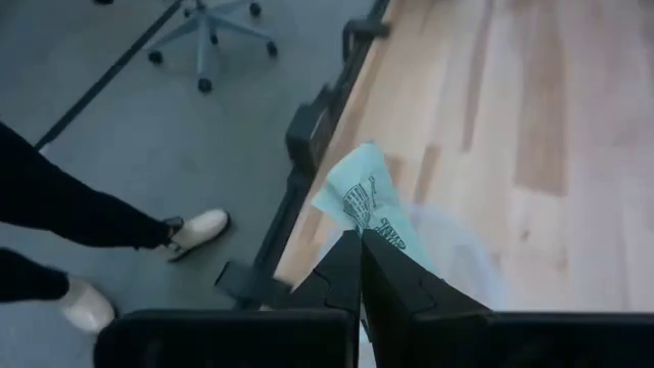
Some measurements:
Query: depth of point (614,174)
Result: Somewhere near 31.4 centimetres.
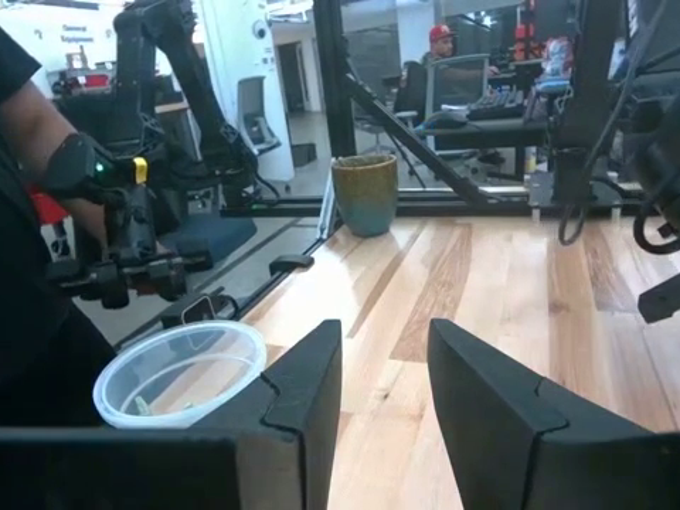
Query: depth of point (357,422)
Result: Somewhere near 34.5 centimetres.
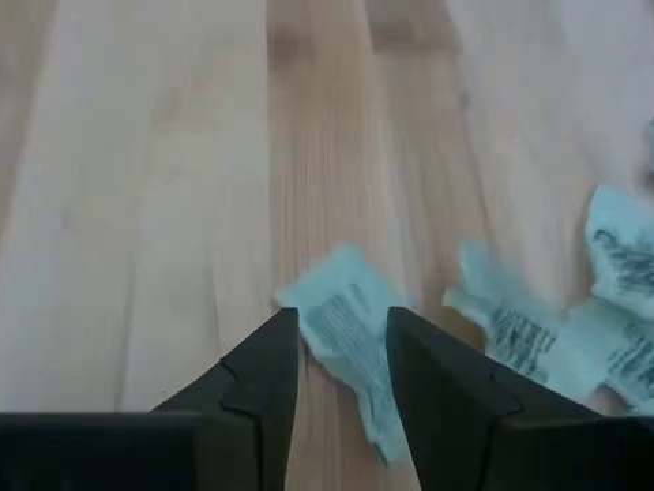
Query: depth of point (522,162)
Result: Somewhere near 17.4 centimetres.
